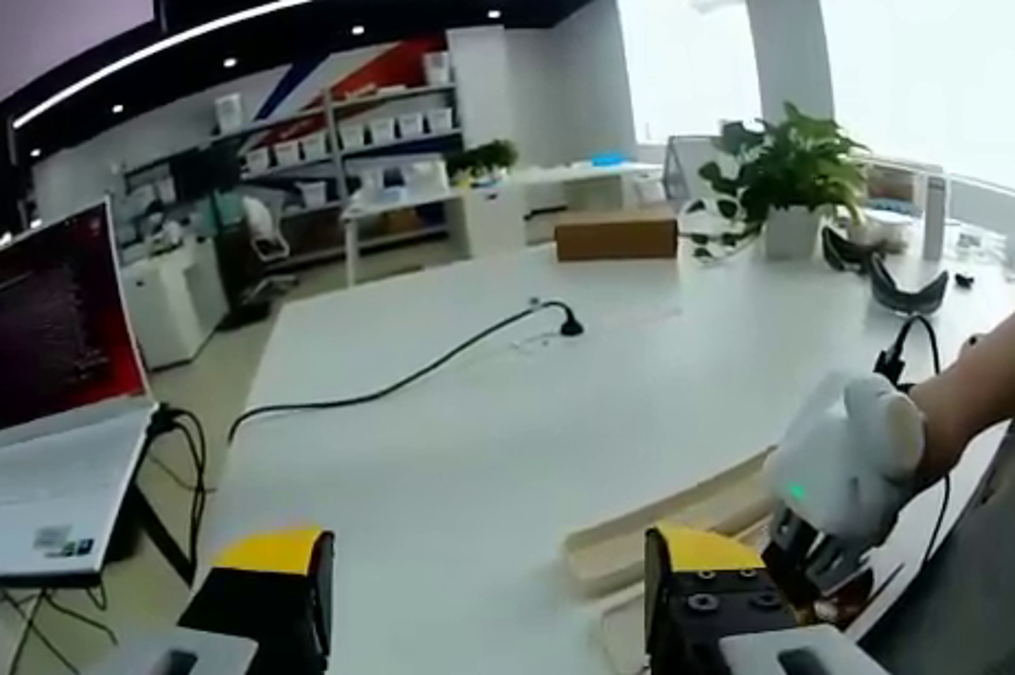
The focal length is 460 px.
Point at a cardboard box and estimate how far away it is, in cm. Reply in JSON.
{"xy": [625, 233], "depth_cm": 107.8}
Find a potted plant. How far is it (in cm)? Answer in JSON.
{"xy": [788, 172], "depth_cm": 88.2}
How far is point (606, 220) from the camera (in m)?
1.090
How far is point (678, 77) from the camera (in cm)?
353.9
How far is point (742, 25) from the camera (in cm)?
265.1
